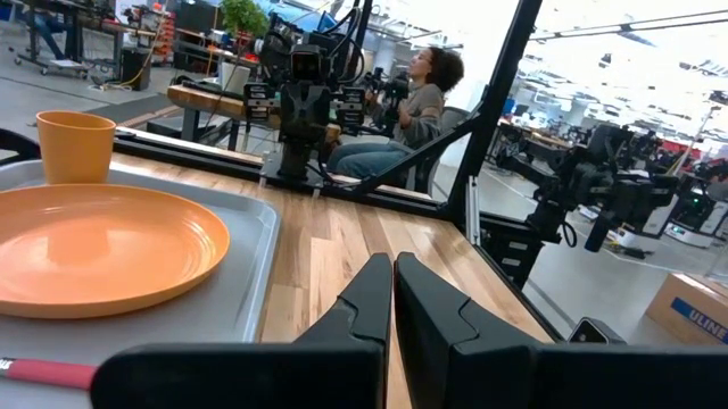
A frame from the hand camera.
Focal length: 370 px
Which of the two, the spot at pixel [615, 55] or the spot at pixel [206, 93], is further from the camera? Reply in plain English. The spot at pixel [615, 55], by depth.
Which of the two, the spot at pixel [67, 347] or the spot at pixel [614, 86], is further from the camera? Reply in plain English. The spot at pixel [614, 86], by depth.
Which of the two, the spot at pixel [175, 311] or the spot at pixel [73, 378], is further from the camera? Reply in plain English. The spot at pixel [175, 311], by depth.
From this vantage point, how far off is the spot at pixel [391, 368]? Reply in plain English. About 0.334 m.
For the log: distance between the spot at pixel [73, 378] and the spot at pixel [206, 93]? Reply in plain English. They're about 1.659 m apart.
What's the straight distance from the spot at pixel [615, 55] over to the spot at pixel [175, 311]? Reply in plain English. Straight line: 5.711 m.
